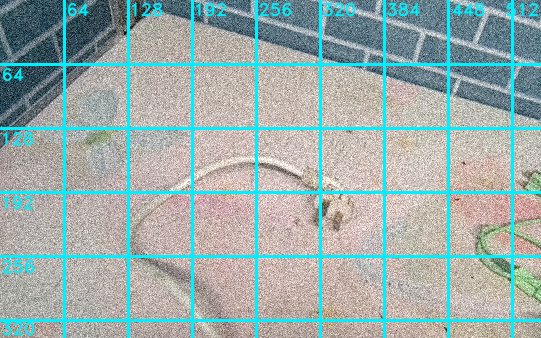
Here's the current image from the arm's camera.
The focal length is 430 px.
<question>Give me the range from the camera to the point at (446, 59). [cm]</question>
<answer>roughly 53.8cm</answer>
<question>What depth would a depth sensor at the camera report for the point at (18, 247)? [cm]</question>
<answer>roughly 33.0cm</answer>
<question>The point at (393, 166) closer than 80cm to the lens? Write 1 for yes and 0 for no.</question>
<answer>1</answer>
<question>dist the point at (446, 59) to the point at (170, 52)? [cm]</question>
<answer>roughly 33.7cm</answer>
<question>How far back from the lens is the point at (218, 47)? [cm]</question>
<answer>roughly 54.3cm</answer>
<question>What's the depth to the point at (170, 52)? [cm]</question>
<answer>roughly 52.7cm</answer>
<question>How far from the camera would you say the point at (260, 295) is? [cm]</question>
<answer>roughly 30.7cm</answer>
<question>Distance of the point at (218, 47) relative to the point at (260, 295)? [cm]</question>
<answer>roughly 32.6cm</answer>
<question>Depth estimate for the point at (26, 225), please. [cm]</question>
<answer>roughly 34.4cm</answer>
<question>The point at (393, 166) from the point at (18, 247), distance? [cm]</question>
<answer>roughly 31.4cm</answer>
